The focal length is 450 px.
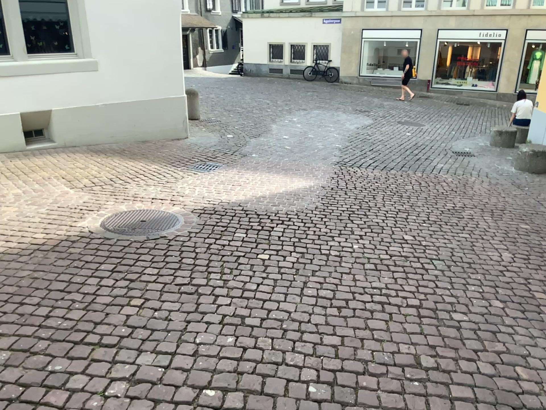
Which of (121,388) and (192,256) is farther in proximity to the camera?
(192,256)

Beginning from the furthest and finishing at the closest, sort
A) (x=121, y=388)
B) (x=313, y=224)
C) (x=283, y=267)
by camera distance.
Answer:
1. (x=313, y=224)
2. (x=283, y=267)
3. (x=121, y=388)

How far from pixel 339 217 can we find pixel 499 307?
6.49ft

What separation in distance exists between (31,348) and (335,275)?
2.02 m

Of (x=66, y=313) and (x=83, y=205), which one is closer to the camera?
(x=66, y=313)

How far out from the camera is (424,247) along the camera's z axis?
404cm

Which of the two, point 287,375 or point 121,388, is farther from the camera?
point 287,375

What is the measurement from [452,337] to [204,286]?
1590mm

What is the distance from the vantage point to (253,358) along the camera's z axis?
2.34 metres

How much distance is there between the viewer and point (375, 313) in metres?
2.84

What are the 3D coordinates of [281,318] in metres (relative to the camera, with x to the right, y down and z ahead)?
(0.08, 0.68, 2.74)

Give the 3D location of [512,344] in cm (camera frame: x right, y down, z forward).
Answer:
(140, 79, 260)

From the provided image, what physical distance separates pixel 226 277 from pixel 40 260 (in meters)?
1.40

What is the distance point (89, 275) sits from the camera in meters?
3.17

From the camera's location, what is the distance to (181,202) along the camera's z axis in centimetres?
497

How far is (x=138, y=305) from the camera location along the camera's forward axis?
9.23 ft

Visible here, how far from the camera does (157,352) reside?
92.8 inches

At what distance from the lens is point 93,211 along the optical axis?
178 inches

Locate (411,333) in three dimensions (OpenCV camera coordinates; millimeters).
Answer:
(833, 743, 2635)

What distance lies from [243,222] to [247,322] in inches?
73.4

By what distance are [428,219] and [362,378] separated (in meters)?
2.98

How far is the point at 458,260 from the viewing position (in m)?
3.79

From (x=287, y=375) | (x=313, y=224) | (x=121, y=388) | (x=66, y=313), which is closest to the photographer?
(x=121, y=388)
